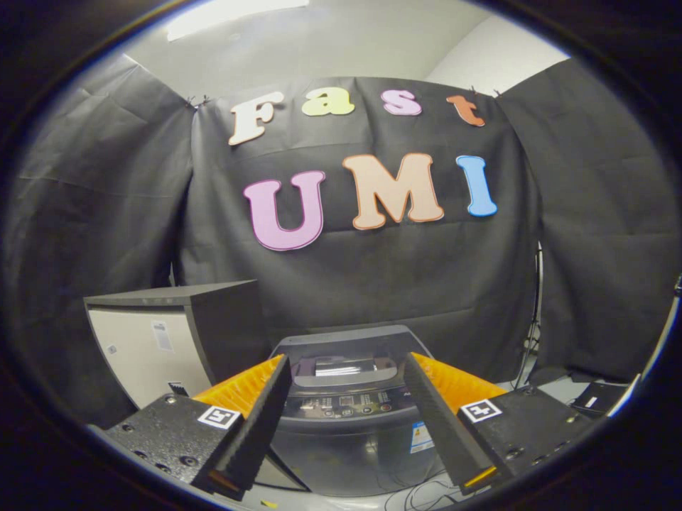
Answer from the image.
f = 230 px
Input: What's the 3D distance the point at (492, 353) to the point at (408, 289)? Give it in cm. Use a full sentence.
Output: The estimated distance from the point at (408, 289) to the point at (492, 353) is 52.0 cm.
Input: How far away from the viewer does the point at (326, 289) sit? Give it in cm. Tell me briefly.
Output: The depth of the point at (326, 289) is 76.2 cm.
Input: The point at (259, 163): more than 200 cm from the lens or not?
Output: no
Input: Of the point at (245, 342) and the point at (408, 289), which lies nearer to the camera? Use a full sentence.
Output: When the point at (245, 342) and the point at (408, 289) are compared by distance to the camera, the closer is the point at (245, 342).
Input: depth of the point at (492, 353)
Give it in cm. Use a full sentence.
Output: From the look of it, the point at (492, 353) is 73.5 cm from the camera.
